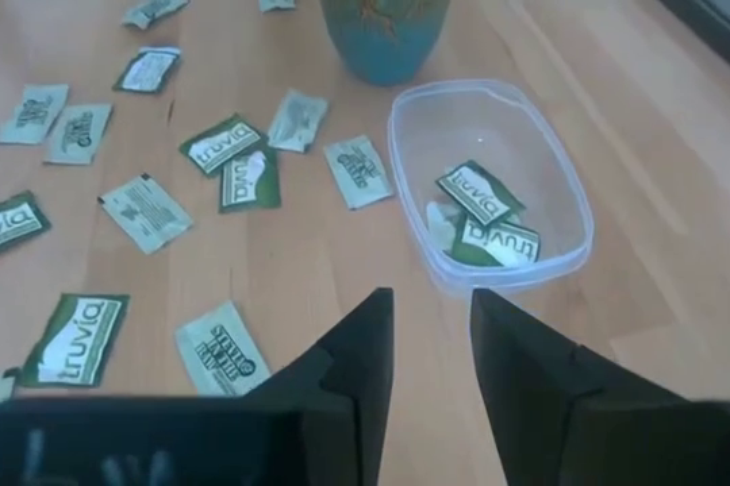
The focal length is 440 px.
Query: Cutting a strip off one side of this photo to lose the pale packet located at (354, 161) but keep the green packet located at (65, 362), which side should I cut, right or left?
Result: Right
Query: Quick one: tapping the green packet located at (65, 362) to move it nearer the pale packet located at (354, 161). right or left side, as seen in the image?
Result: Left
